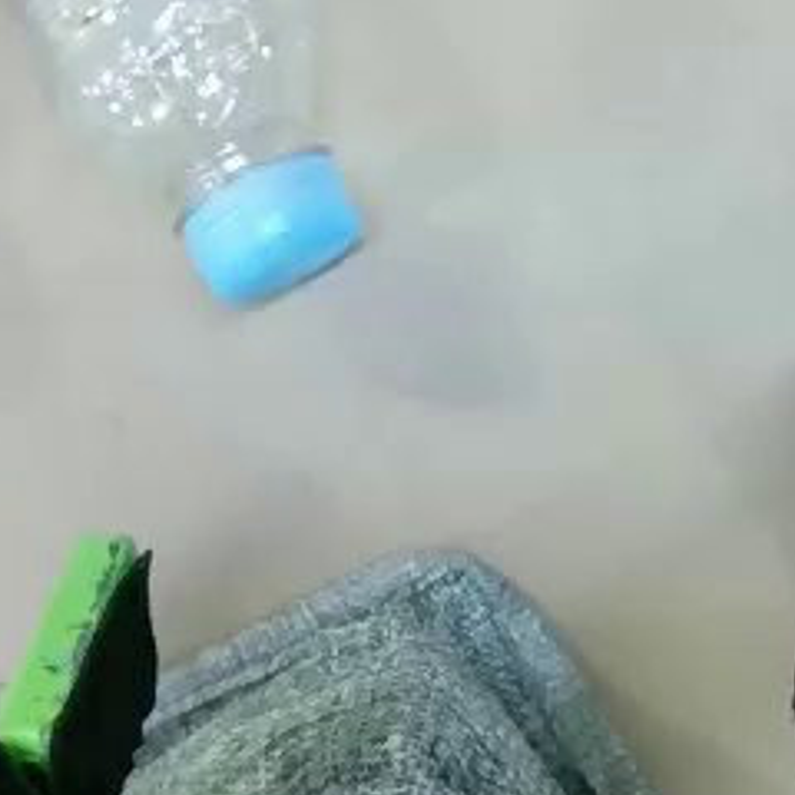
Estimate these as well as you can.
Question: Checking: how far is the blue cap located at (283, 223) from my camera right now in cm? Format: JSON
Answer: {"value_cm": 22.1}

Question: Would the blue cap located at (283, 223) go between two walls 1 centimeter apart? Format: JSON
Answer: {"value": false}

